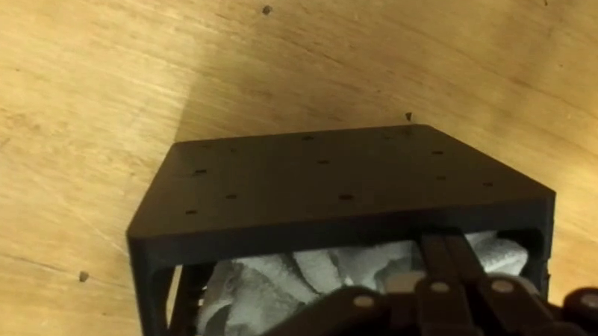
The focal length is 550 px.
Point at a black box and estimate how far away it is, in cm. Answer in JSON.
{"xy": [338, 178], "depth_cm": 20.3}
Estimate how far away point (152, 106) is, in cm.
27.4
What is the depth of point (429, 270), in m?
0.14
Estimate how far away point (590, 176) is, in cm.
33.1
